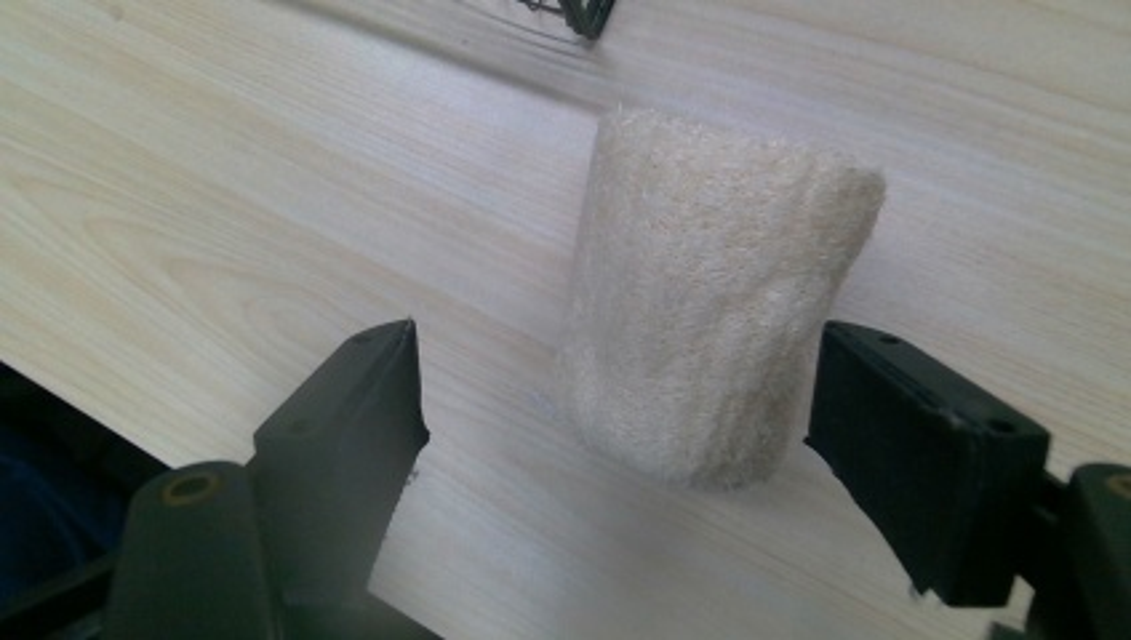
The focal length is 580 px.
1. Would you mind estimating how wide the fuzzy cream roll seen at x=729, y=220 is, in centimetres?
5.4
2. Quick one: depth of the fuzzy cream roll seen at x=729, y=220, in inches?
4.4
